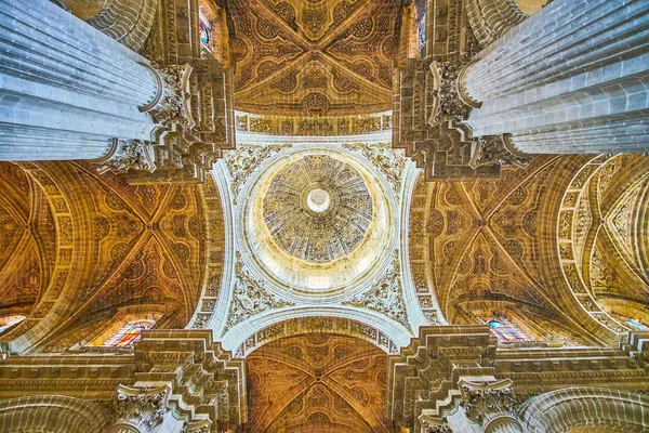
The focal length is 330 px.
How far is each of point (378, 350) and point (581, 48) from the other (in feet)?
44.5

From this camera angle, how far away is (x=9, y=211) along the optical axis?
1480cm

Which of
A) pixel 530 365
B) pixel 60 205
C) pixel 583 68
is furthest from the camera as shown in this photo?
pixel 60 205

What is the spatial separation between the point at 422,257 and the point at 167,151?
1130 centimetres

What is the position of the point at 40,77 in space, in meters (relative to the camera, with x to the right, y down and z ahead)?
(-4.15, -2.03, 4.83)

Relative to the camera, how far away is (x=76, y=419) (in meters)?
8.48

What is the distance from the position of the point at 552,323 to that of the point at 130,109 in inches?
633

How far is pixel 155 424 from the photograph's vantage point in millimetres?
7758

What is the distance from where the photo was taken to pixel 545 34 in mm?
5418

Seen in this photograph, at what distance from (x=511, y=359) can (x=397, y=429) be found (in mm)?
7094

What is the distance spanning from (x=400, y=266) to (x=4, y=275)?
1771cm

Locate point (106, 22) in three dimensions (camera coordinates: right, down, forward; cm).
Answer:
(-520, -464, 788)

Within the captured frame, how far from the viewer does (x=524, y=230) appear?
15.1 metres

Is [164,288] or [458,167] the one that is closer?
[458,167]

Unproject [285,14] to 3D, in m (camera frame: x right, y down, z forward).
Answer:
(-1.71, -8.73, 14.28)

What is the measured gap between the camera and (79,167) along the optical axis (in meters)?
13.9

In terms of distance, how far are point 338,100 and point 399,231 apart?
22.5 ft

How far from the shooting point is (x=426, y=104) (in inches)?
380

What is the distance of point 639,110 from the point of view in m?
4.25

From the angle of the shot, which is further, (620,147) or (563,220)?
(563,220)

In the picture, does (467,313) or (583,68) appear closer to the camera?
(583,68)

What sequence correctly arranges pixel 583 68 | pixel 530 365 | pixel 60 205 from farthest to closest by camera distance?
pixel 60 205 > pixel 530 365 > pixel 583 68

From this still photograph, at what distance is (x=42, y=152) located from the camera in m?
5.56
